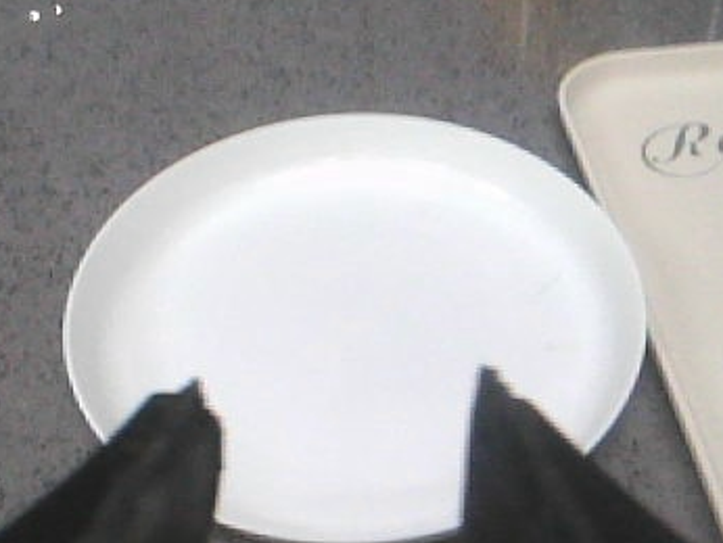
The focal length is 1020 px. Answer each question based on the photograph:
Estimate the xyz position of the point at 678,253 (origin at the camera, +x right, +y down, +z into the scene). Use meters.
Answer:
(0.111, -0.006, 0.361)

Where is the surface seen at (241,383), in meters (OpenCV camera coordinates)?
(-0.039, 0.036, 0.329)

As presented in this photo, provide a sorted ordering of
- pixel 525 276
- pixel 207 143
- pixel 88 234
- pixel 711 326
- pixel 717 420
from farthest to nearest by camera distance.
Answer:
pixel 207 143, pixel 88 234, pixel 525 276, pixel 711 326, pixel 717 420

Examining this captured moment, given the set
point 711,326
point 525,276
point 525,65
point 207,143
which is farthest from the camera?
point 525,65

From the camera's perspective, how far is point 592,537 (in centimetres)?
8.8

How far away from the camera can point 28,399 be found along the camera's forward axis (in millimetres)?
331

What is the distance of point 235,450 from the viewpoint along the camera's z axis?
31.1 cm

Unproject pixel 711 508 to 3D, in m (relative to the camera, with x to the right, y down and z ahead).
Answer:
(0.098, 0.066, 0.293)

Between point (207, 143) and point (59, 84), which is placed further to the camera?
point (59, 84)

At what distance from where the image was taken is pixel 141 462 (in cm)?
10.1

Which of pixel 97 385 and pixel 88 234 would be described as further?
pixel 88 234

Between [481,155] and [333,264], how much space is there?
7.2 cm

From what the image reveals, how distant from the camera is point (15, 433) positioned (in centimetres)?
32.1

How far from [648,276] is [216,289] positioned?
0.491 ft

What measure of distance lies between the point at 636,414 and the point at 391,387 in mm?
75

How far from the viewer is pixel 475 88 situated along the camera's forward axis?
44.1cm

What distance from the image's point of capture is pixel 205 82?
17.83 inches

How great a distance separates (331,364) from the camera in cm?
33.4

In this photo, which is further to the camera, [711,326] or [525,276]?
[525,276]

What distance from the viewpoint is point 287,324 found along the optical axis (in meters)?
0.347

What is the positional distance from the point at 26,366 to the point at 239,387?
7.4cm

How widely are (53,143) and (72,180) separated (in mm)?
28
